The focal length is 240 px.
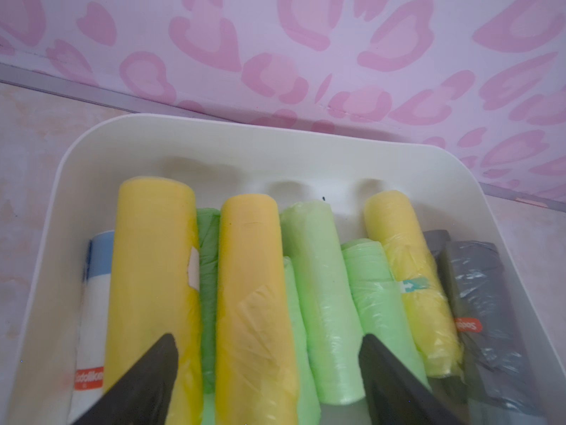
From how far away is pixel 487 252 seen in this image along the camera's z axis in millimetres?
214

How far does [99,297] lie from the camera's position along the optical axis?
14.2 cm

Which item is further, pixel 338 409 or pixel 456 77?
pixel 456 77

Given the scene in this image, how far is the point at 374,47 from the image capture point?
0.760ft

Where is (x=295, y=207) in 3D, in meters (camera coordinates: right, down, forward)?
(0.010, -0.004, 0.214)

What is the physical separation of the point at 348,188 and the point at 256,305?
192 millimetres

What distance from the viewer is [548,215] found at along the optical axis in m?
0.430

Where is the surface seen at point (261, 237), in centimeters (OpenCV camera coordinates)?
(-1.5, 1.5, 15.7)

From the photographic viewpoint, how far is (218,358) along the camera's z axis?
0.430 ft

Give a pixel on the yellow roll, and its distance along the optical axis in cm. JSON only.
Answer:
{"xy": [255, 295], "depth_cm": 13.9}

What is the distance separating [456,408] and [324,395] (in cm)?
11.6

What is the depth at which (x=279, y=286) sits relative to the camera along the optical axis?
0.148 m

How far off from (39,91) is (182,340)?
10.80 inches

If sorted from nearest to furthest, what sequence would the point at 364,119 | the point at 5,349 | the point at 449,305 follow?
the point at 5,349 → the point at 449,305 → the point at 364,119

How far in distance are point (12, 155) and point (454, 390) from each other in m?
0.419

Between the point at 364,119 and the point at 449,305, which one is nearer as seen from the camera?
the point at 449,305

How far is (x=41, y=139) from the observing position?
0.203m

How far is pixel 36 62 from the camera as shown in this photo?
0.753ft
